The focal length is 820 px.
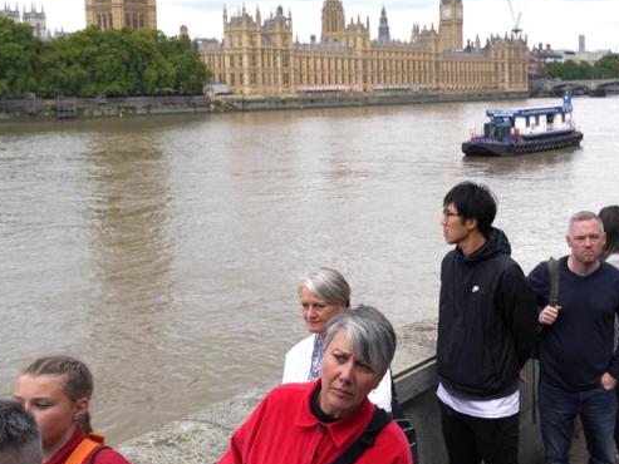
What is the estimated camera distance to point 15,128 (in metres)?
57.8

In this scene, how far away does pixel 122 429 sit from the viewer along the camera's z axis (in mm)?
8019

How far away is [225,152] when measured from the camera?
38414 millimetres

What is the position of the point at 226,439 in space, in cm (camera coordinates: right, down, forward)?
(-26, 67, 272)

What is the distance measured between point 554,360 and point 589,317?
234 mm

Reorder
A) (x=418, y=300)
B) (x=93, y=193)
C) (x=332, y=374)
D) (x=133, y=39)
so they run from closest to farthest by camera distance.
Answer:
(x=332, y=374) → (x=418, y=300) → (x=93, y=193) → (x=133, y=39)

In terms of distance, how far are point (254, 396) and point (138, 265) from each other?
12446 mm

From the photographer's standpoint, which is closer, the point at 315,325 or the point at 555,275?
the point at 315,325

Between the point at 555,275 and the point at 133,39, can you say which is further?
the point at 133,39

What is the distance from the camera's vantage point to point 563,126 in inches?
1636

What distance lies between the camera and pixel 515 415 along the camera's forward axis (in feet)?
9.89

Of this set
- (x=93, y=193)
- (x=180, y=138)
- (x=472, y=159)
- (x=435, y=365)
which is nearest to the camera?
(x=435, y=365)

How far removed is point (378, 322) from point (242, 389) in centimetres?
675

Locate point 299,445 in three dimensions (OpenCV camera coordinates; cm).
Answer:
(-2, 53, 205)

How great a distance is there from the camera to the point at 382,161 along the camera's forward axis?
34289mm

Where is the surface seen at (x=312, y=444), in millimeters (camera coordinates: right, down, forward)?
(10, 519, 2038)

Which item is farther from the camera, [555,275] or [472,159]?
[472,159]

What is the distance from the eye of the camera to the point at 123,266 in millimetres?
15249

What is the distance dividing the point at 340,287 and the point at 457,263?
0.55 metres

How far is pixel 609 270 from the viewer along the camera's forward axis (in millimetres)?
3187

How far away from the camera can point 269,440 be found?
211cm

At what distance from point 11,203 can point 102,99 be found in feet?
178

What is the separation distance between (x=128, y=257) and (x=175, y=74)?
2674 inches
